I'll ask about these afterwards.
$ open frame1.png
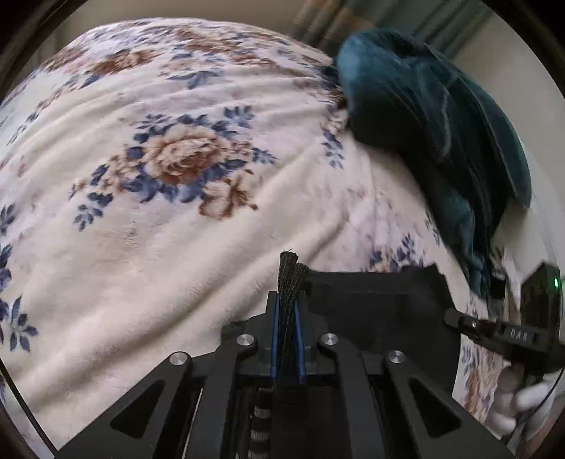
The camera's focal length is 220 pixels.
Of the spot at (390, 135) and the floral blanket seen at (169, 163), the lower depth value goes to the floral blanket seen at (169, 163).
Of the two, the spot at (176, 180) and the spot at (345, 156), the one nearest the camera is the spot at (176, 180).
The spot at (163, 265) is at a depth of 6.1 in.
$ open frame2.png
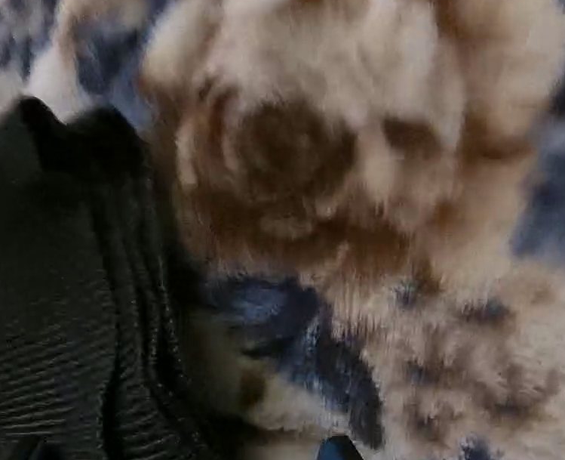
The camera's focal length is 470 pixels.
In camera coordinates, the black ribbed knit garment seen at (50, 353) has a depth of 4.4 in.
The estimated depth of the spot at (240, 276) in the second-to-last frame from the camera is 7.1 in.
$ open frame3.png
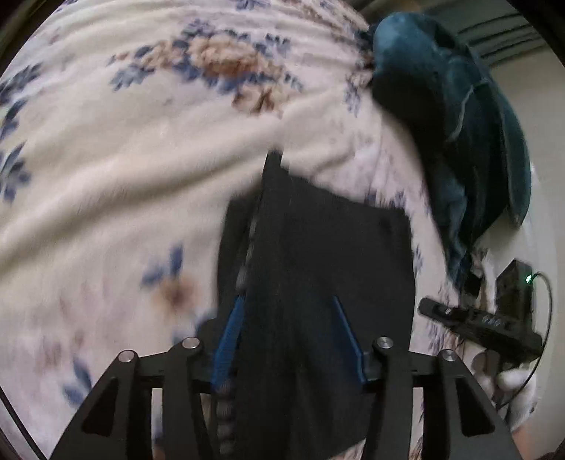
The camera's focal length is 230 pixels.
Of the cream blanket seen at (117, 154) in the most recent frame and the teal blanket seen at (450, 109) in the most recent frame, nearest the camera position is the cream blanket.
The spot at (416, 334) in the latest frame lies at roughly 13.1 in from the camera.
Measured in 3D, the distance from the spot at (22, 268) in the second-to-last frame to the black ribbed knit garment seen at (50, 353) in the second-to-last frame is 1.0 in.
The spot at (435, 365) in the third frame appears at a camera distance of 2.4 in.
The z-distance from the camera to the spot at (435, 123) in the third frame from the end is 13.1 in.
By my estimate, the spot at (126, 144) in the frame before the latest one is 4.8 in from the camera.
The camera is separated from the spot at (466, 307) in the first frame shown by 13.7 in.
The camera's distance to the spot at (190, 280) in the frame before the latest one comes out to 4.7 in.
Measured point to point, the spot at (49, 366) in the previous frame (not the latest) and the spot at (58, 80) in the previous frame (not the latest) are 3.6 in apart.
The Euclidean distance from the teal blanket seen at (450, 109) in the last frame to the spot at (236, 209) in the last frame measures 20.0 in.
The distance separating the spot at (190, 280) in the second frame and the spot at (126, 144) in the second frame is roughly 1.6 in.
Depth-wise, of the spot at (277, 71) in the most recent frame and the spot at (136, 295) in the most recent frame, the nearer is the spot at (136, 295) in the most recent frame.
